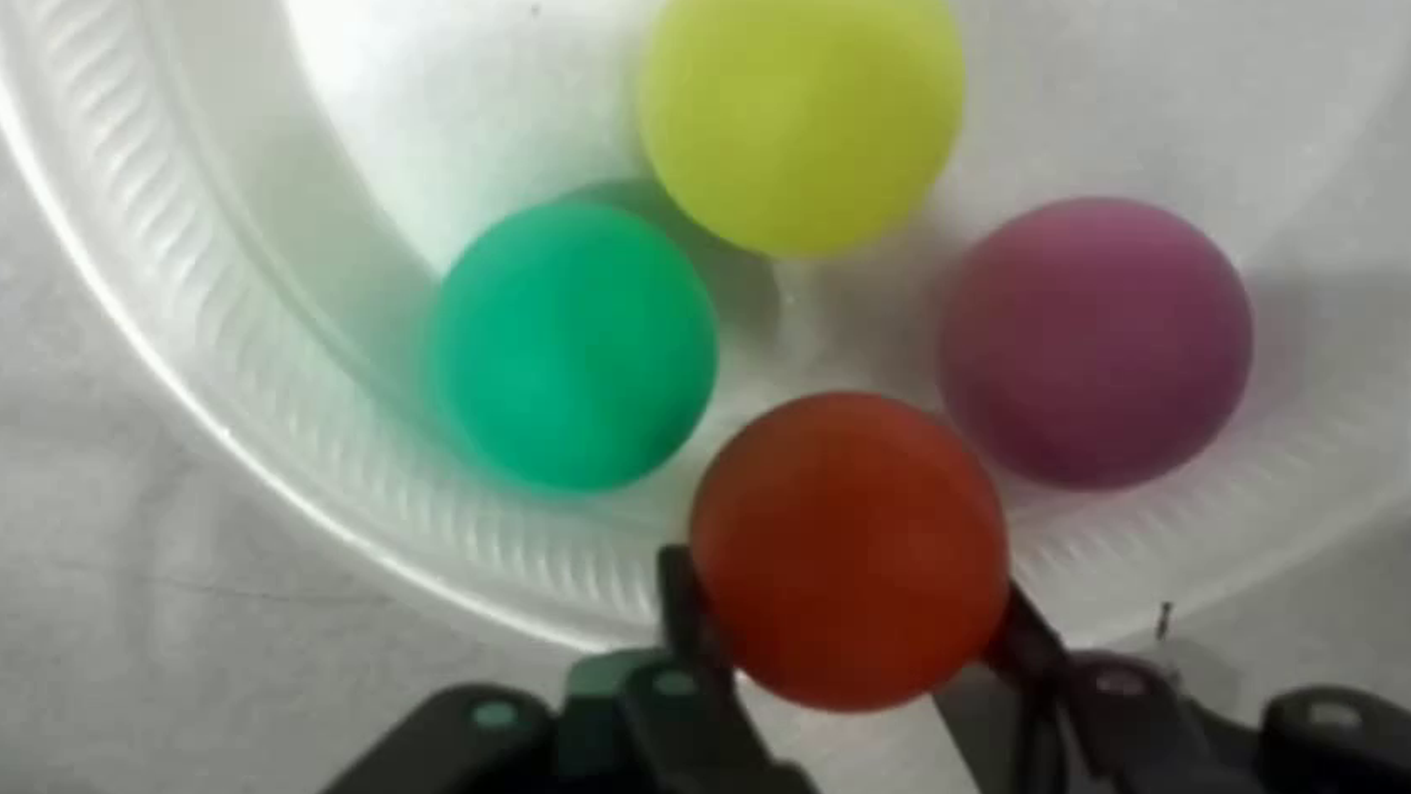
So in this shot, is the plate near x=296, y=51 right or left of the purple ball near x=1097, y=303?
Left.

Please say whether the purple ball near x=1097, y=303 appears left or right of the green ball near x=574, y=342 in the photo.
Right.

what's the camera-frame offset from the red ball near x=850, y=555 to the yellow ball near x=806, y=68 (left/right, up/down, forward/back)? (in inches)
Left by 0.2 in / up by 2.3 in / forward by 0.2 in.

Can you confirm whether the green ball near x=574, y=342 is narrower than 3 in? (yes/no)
Yes.

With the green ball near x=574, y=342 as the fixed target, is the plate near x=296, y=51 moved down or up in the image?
Down.

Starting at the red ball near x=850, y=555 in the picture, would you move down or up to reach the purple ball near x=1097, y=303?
Up.

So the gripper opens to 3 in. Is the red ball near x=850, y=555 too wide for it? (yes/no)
No.

